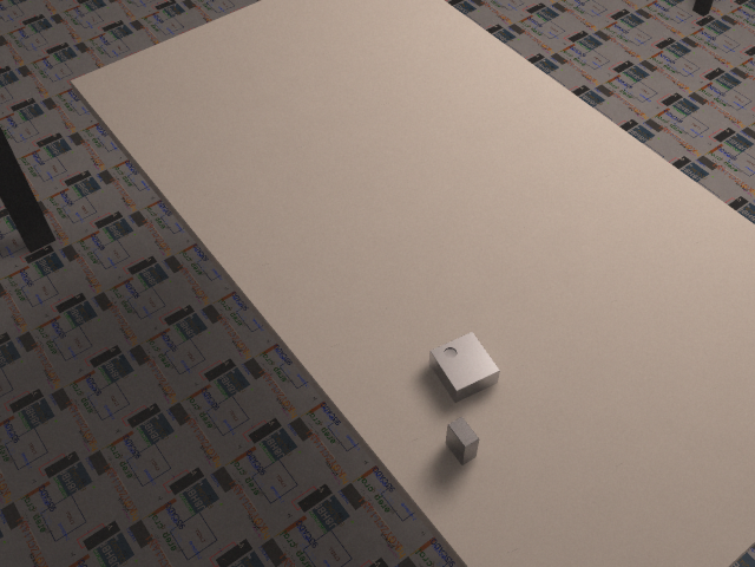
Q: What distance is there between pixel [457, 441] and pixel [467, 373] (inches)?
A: 5
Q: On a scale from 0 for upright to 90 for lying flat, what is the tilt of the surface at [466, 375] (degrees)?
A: 90
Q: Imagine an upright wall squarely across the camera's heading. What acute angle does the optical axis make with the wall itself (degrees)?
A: 38
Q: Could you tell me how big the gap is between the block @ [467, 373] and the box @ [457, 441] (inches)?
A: 2
